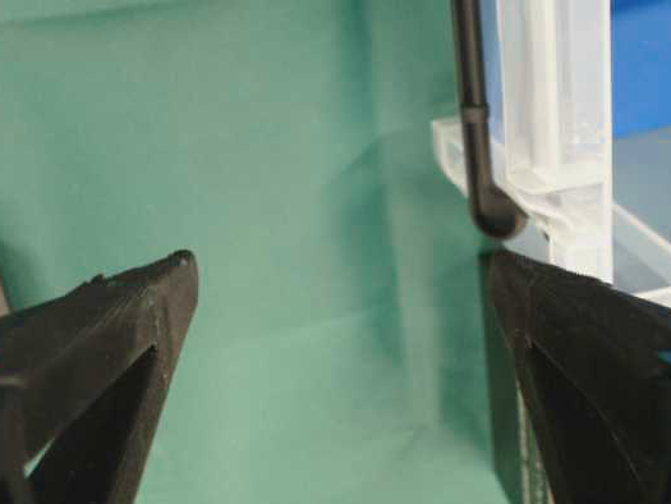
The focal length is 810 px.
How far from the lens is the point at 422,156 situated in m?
0.375

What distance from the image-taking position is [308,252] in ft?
1.263

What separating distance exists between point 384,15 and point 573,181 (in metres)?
0.154

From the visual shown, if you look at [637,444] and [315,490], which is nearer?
[637,444]

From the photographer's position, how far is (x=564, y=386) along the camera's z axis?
13.8cm

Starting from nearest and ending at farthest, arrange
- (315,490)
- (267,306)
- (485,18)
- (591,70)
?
(591,70), (485,18), (267,306), (315,490)

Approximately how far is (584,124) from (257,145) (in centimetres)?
17.6

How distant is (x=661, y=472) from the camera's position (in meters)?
0.094

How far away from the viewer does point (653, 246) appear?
11.08 inches

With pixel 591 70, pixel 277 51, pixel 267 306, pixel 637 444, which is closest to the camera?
pixel 637 444

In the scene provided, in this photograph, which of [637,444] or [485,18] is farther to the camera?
[485,18]

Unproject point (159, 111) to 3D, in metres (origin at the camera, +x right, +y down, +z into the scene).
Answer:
(-0.076, -0.060, 0.348)

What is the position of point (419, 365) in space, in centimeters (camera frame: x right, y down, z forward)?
(4.3, 5.8, 42.1)

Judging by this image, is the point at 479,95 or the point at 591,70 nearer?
the point at 591,70

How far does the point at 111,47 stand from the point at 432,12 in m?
0.136

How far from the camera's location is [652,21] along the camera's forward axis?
0.359m

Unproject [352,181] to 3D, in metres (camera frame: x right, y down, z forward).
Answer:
(0.008, -0.033, 0.374)

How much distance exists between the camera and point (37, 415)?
9.8 cm

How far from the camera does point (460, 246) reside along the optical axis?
397 mm

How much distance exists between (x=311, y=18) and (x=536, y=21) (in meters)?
0.153

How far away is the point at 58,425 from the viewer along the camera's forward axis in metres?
0.104

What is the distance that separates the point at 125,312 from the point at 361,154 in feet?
0.830

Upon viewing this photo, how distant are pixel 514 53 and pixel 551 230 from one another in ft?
0.176
